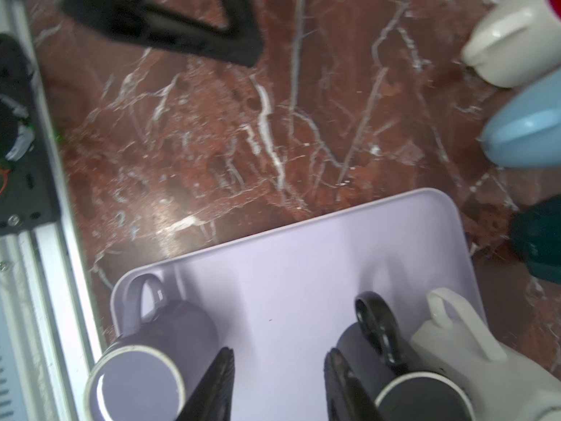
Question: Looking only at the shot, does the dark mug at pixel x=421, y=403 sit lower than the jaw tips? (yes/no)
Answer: Yes

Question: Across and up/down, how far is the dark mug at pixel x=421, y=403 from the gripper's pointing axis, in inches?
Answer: Right by 4.2 in, then down by 4.0 in

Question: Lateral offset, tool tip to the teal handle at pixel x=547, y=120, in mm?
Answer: Right by 212 mm

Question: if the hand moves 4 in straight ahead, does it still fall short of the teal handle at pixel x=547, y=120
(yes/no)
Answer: Yes

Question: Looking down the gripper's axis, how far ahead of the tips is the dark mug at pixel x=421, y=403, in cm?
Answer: Approx. 3.8 cm

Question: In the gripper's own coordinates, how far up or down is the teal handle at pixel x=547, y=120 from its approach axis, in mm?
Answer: Up by 66 mm

